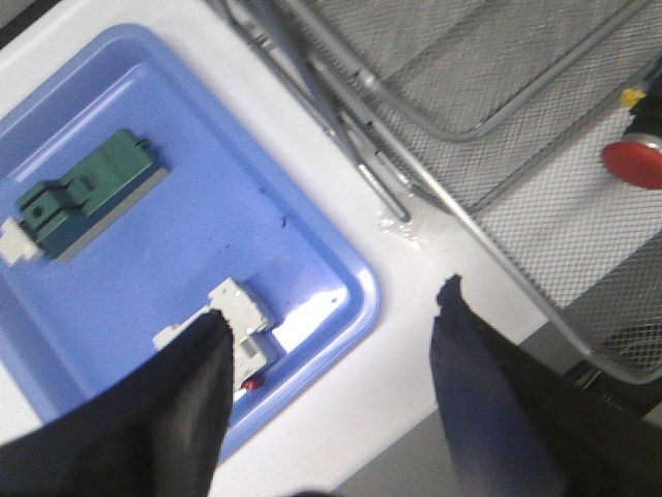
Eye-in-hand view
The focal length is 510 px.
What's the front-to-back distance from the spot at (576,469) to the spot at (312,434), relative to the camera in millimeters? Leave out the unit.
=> 313
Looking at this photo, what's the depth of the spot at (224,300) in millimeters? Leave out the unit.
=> 365
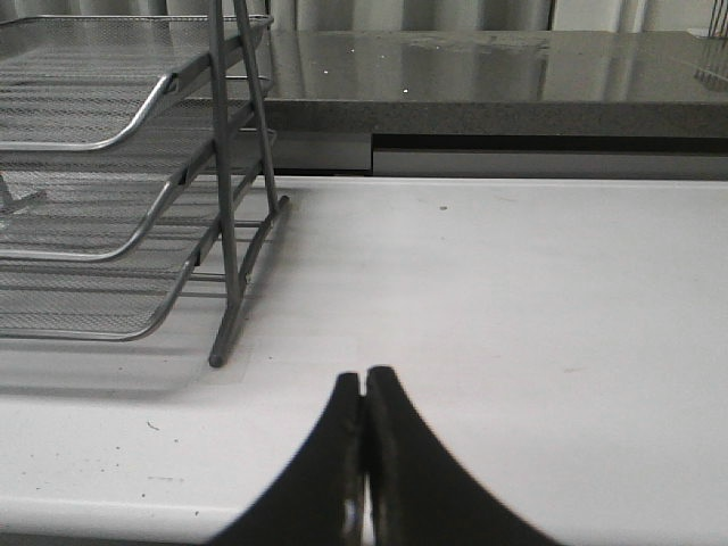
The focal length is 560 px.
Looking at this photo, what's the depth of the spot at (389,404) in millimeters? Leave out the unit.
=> 95
